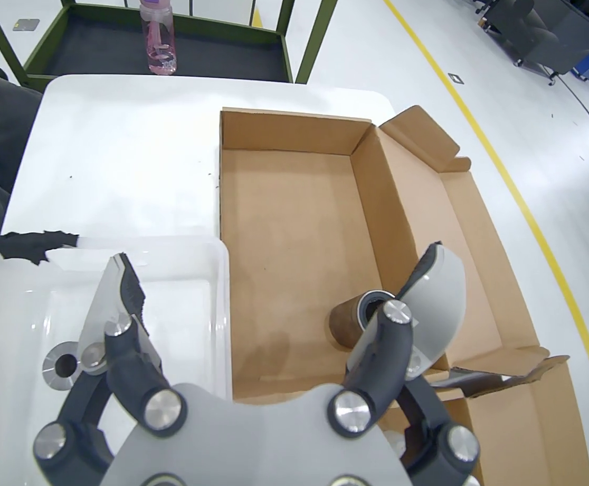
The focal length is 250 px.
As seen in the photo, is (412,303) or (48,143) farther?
(48,143)

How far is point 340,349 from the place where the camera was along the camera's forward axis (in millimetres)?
294

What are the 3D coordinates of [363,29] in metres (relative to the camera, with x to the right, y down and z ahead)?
(0.540, -1.669, 1.904)

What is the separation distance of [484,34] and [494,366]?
3872 mm

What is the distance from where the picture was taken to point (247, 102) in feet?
1.329

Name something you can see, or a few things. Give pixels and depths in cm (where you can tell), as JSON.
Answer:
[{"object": "brown sleeve", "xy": [349, 326], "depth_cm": 25.8}, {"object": "clear tray", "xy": [222, 295]}, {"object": "black scrap", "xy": [33, 245], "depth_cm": 16.8}, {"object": "metal ring", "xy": [63, 364]}]

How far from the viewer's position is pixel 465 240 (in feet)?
1.424

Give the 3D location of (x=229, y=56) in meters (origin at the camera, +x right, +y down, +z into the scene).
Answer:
(-0.197, -0.569, 0.722)

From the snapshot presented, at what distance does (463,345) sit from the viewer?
0.929ft

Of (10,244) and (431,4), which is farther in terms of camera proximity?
(431,4)

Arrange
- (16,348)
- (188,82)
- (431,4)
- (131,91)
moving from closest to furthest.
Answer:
1. (16,348)
2. (131,91)
3. (188,82)
4. (431,4)

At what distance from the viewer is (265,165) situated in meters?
0.362

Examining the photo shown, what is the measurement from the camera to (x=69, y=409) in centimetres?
6.5

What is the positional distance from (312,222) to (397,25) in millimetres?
2671

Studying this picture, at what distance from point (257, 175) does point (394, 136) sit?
0.694ft

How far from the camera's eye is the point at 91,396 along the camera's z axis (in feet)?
0.226

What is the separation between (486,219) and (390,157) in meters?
0.246

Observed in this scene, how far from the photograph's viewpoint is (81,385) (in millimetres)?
70
